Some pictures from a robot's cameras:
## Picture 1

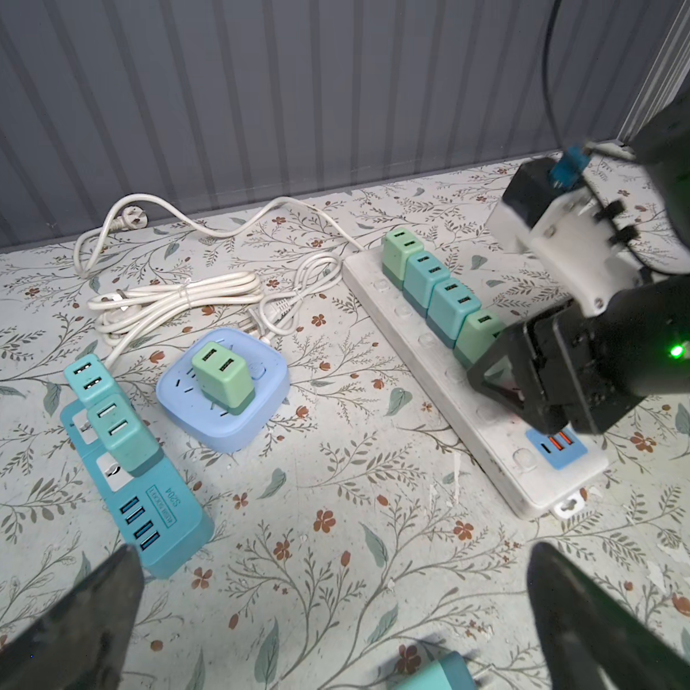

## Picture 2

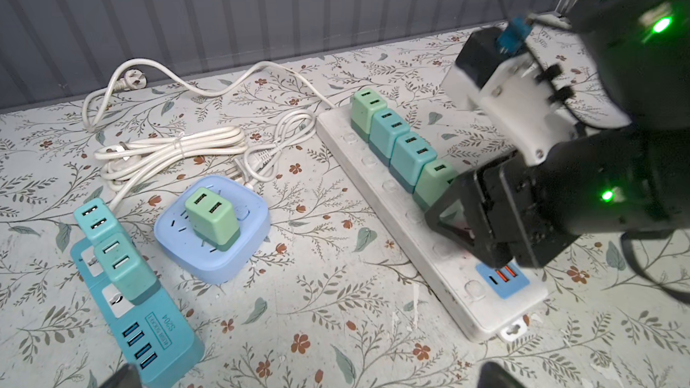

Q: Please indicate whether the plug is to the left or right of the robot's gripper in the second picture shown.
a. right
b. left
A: b
